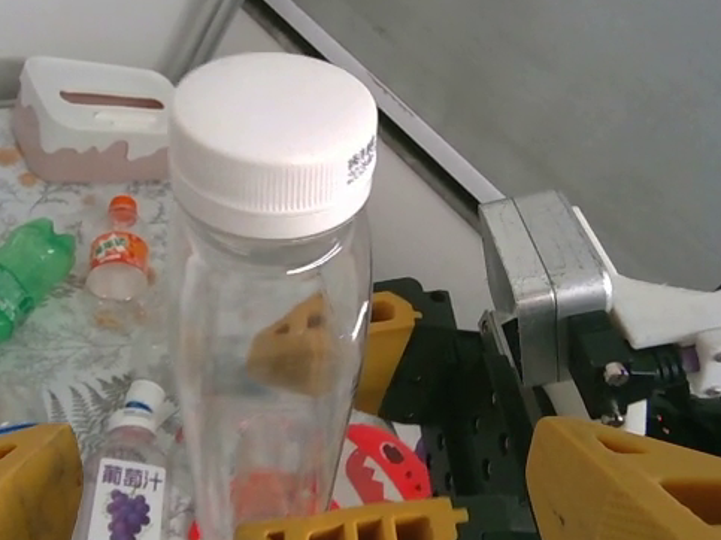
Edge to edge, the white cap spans 0.037 m.
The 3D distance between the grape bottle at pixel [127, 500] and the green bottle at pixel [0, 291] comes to 0.194 m.
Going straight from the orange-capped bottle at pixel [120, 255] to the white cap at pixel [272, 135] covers 0.491 m.
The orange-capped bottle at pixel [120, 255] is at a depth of 0.563 m.
